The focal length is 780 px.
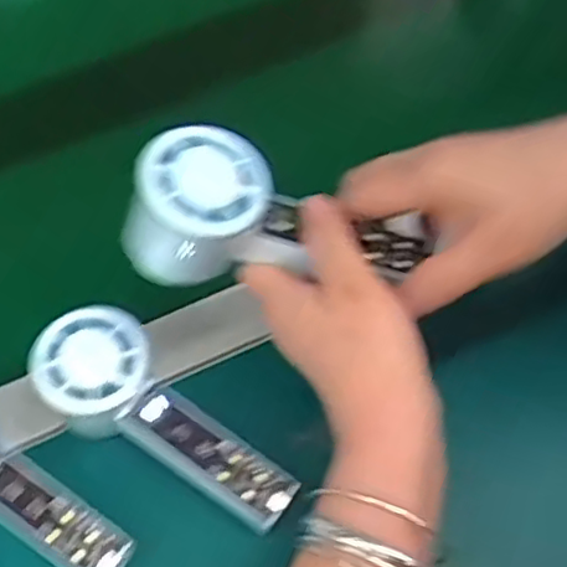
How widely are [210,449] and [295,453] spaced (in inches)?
2.40

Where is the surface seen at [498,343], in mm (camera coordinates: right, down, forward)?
(134, 37, 499)

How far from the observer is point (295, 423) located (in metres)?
0.446

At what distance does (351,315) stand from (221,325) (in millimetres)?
147

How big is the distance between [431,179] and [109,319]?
178 millimetres

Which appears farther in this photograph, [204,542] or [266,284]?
[204,542]

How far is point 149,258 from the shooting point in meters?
0.377

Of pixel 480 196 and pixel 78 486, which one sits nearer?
pixel 480 196

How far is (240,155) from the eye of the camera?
1.192 feet

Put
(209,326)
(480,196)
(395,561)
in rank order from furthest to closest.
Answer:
1. (209,326)
2. (480,196)
3. (395,561)

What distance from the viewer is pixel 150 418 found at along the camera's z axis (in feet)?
1.311

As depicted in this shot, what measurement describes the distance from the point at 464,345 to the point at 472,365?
0.046ft

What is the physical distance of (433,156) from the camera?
14.52 inches

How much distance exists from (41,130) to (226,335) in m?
0.261

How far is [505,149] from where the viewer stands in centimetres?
36.0

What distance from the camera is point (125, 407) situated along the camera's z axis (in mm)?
400

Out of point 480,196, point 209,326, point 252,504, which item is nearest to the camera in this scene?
point 480,196

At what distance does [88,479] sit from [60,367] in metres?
0.074

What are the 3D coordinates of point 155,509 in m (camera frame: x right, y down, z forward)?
(-0.070, 0.124, 0.425)

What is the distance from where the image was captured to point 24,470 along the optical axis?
39.1cm

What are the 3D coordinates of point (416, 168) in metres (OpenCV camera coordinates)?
(0.062, -0.054, 0.371)

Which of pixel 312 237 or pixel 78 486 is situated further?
pixel 78 486

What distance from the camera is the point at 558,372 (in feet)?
1.627
